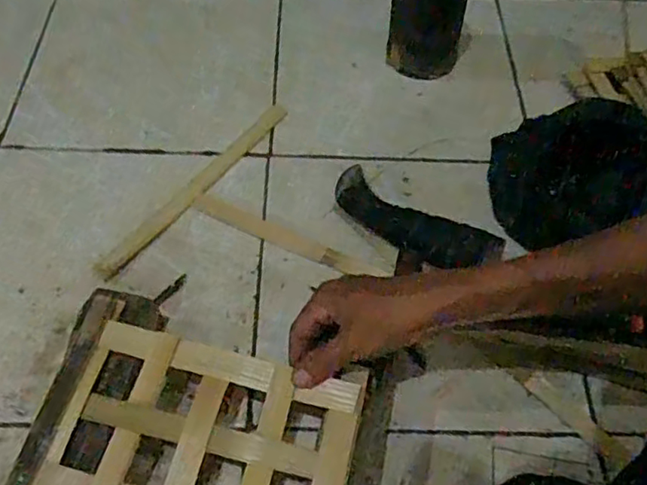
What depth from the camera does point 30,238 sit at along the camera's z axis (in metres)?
0.596

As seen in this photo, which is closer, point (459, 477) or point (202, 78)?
point (459, 477)

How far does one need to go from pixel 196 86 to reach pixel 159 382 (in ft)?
1.302

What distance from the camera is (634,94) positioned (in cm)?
68.8

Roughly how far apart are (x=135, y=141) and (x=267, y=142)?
0.489 ft

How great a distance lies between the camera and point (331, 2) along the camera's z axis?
2.673 feet

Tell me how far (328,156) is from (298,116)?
67 millimetres

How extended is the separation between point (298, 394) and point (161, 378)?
0.108 m

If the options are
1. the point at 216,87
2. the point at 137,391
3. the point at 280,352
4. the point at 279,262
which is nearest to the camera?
the point at 137,391

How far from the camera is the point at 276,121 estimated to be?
2.302 ft

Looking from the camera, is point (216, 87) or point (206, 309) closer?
point (206, 309)

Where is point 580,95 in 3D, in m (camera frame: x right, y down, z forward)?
(0.312, -0.179, 0.728)

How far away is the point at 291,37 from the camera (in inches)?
30.35

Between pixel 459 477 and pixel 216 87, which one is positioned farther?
pixel 216 87

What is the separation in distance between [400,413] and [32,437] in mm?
289

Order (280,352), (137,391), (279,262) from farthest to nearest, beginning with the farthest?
1. (279,262)
2. (280,352)
3. (137,391)

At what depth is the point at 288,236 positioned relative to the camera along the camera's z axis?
61.5cm

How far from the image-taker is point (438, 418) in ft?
1.716

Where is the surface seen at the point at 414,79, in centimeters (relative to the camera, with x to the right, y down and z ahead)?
(11.2, -20.1, 73.9)

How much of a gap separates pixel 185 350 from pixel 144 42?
1.473 ft

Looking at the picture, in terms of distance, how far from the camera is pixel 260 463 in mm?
443

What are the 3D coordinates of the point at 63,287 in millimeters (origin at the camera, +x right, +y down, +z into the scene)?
(-247, 43, 572)

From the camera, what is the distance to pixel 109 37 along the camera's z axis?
75.5 centimetres
